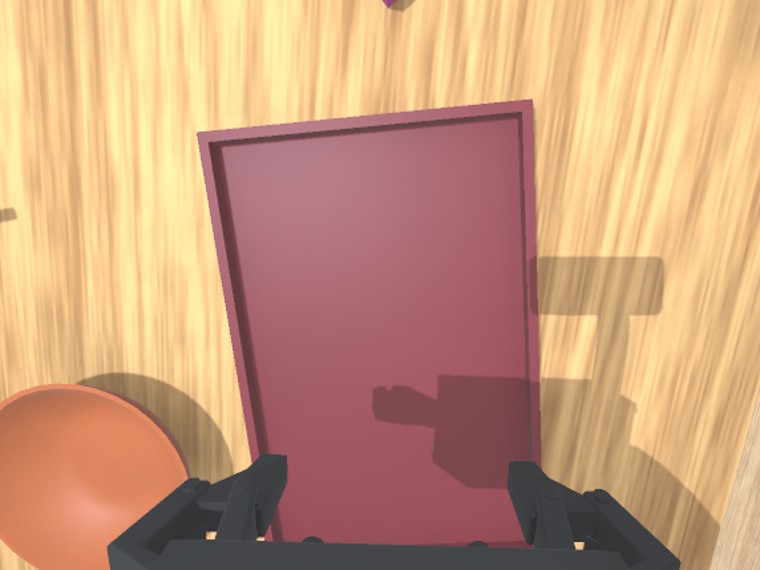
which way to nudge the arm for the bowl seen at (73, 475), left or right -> Left
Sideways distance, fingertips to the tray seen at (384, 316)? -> Left 1.0 centimeters
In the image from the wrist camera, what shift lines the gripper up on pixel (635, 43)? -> Right 12.2 centimeters; up 16.9 centimeters
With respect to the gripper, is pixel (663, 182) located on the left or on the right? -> Right
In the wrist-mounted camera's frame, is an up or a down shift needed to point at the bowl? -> Down
